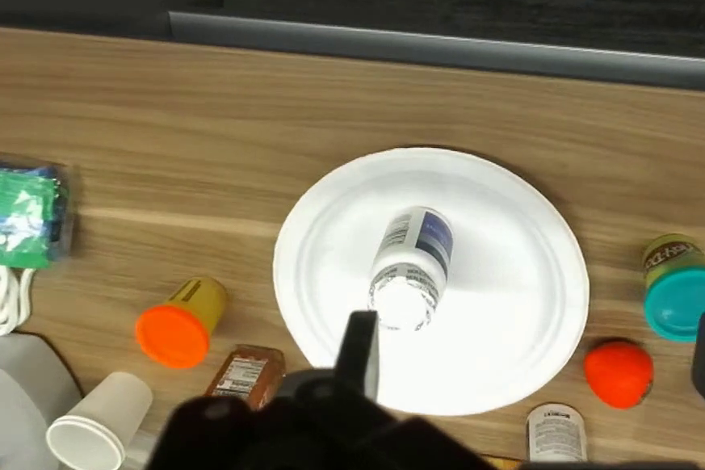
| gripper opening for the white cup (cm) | 5.5 |
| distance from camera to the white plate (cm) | 42.1 |
